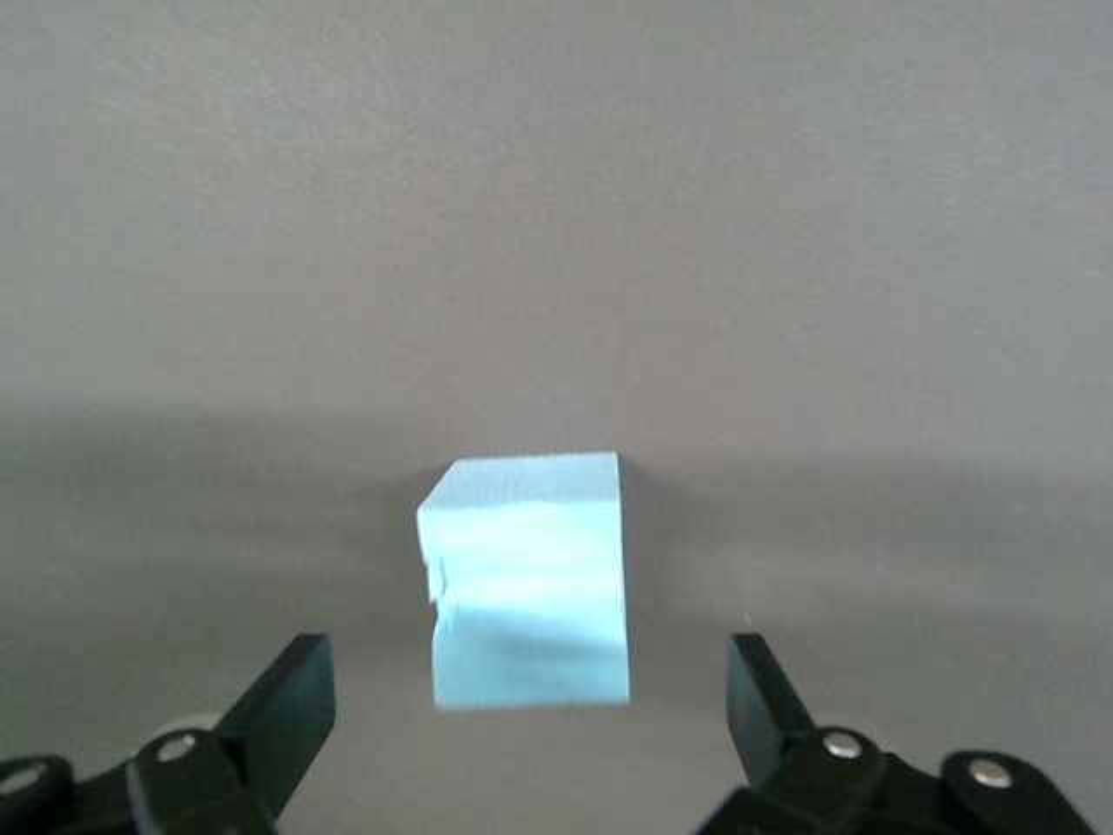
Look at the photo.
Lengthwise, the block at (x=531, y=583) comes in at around 3.1 inches.
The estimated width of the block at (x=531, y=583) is 2.2 inches.
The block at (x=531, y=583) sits 7.4 inches from the camera.
